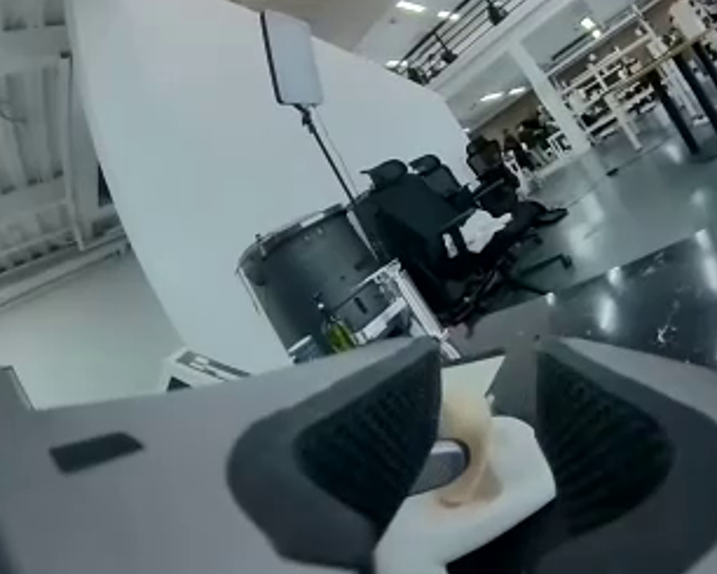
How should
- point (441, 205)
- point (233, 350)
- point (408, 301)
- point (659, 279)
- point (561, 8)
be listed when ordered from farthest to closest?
1. point (561, 8)
2. point (441, 205)
3. point (233, 350)
4. point (408, 301)
5. point (659, 279)

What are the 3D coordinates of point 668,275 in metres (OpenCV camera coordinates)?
(0.358, 0.012, 0.323)

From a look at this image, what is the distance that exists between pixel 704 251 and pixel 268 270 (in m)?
1.73

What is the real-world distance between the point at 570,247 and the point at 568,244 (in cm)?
5.6

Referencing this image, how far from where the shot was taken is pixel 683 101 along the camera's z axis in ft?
7.44

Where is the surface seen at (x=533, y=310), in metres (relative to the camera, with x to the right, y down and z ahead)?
(0.277, 0.051, 0.547)

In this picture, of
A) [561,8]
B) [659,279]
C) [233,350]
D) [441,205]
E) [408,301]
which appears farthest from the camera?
[561,8]

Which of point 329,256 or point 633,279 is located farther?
point 329,256

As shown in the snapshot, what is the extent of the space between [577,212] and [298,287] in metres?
2.38

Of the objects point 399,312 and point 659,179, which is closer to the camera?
point 399,312

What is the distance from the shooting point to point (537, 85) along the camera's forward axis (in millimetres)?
4820

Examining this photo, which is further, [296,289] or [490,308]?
[490,308]

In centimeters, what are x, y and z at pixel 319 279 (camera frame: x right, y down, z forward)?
(-18.9, -3.2, 184.5)

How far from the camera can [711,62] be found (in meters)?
1.23

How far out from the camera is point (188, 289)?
1648 mm

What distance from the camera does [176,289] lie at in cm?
161.5

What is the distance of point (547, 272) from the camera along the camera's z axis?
2027 millimetres

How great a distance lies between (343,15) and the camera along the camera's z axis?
21.776ft

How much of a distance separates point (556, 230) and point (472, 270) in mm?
1257

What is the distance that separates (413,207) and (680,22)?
2.23 metres

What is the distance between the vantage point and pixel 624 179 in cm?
242.7

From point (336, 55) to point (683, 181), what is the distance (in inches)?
145.27

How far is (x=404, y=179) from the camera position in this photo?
7.245 ft
